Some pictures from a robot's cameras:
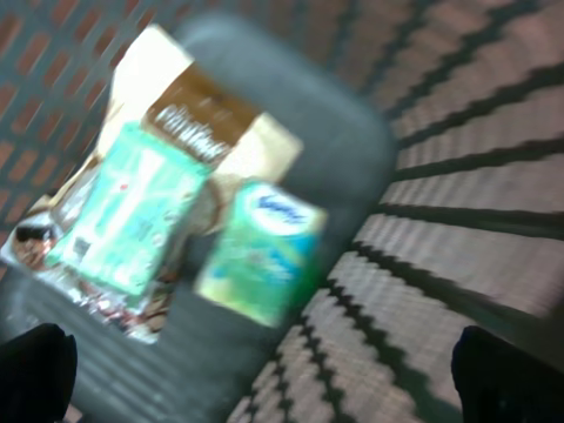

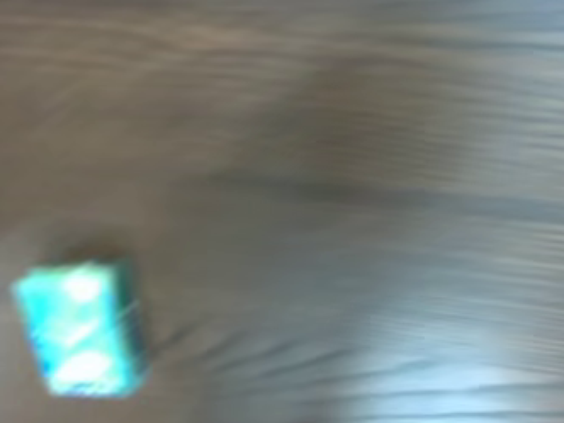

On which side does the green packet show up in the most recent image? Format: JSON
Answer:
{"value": "left"}
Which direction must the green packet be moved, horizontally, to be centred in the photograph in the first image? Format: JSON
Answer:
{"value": "right"}
